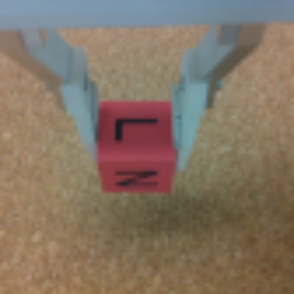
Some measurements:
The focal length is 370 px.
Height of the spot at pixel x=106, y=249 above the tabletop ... 0.0 cm
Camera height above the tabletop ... 23.5 cm
